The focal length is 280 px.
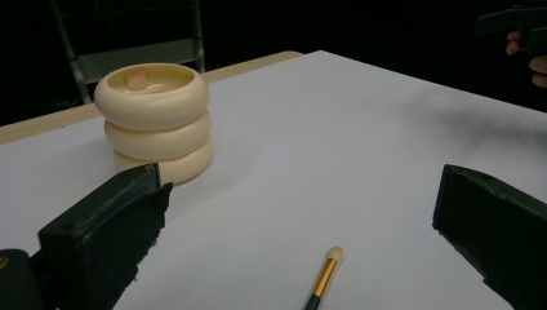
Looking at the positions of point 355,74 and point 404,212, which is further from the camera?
point 355,74

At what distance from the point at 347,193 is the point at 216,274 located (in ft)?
0.520

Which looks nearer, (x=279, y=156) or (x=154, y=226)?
(x=154, y=226)

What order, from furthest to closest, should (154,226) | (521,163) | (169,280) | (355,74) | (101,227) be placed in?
1. (355,74)
2. (521,163)
3. (169,280)
4. (154,226)
5. (101,227)

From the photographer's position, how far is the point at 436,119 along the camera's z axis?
1.502ft

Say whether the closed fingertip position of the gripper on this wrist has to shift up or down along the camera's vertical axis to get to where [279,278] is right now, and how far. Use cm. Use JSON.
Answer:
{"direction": "down", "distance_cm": 8.8}

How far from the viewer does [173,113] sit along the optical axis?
0.794 feet

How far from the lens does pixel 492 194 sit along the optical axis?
0.064 meters

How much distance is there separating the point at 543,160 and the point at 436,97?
201 millimetres

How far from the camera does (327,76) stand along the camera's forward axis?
578mm

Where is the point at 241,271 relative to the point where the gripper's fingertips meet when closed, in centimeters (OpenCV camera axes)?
(-3.4, 8.4, 10.5)

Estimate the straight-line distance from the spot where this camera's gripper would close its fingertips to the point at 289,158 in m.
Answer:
0.230

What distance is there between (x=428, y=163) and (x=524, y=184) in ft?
0.359

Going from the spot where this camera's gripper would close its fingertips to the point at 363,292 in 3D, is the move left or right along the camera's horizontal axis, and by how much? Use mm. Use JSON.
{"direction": "right", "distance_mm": 58}

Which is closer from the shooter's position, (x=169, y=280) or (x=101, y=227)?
(x=101, y=227)

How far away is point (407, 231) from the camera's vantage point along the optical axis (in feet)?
0.860

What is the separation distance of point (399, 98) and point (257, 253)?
16.41 inches

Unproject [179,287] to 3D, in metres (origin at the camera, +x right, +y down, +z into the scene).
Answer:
(-0.069, 0.097, 0.204)

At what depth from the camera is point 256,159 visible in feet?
1.103

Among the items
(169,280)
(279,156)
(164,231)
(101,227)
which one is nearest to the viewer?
(101,227)

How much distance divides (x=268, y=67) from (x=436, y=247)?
472 millimetres

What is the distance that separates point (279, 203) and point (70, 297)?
0.230 meters

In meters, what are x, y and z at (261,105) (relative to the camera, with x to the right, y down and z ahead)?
(-0.020, -0.081, 0.454)

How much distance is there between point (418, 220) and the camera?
275 mm

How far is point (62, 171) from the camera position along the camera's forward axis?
0.979 feet

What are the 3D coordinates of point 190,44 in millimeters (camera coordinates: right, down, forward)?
(-546, -724, 1827)

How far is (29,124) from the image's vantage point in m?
0.404
